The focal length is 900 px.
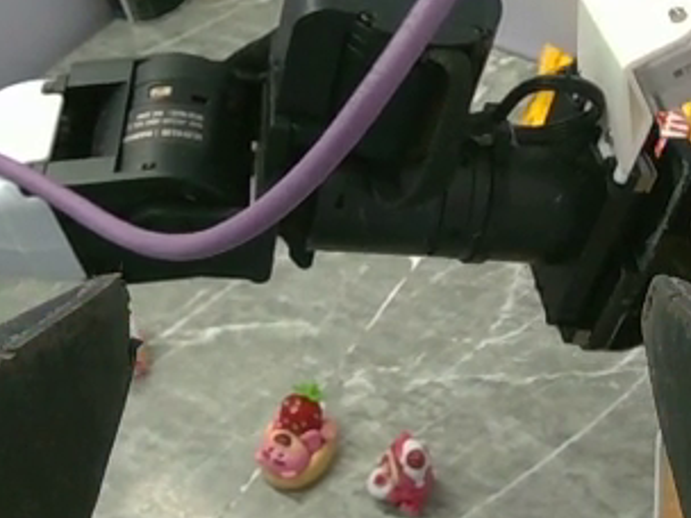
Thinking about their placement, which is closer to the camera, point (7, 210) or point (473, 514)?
point (7, 210)

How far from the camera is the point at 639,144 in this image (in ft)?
1.010

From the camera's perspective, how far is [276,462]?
0.660 metres

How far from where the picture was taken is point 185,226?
30.7 cm

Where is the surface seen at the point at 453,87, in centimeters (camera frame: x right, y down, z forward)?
(3.4, -5.4, 27.6)

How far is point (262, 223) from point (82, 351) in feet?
0.454

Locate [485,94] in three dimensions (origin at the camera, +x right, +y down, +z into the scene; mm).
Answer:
(146, -171, 911)

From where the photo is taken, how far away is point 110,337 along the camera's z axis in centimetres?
14.3

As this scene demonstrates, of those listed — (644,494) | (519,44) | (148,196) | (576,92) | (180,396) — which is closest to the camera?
(148,196)

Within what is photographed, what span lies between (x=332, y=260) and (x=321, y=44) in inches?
21.24

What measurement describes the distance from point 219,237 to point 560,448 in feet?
1.525

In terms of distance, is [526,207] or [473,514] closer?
[526,207]

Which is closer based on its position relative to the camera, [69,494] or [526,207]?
[69,494]

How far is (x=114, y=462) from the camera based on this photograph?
28.06 inches

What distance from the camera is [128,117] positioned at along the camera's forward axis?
1.038 ft

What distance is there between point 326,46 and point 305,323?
1.677 ft

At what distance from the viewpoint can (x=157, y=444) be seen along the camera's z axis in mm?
717

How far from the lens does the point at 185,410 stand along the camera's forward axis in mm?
733

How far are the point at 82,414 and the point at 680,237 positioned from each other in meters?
0.266

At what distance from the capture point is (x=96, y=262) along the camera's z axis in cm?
32.0

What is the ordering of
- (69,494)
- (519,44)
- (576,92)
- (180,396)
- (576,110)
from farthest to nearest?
(519,44)
(180,396)
(576,110)
(576,92)
(69,494)

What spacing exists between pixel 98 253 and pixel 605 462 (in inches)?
18.36

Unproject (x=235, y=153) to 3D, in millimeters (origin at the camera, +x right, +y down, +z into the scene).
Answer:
(-38, -38, 318)
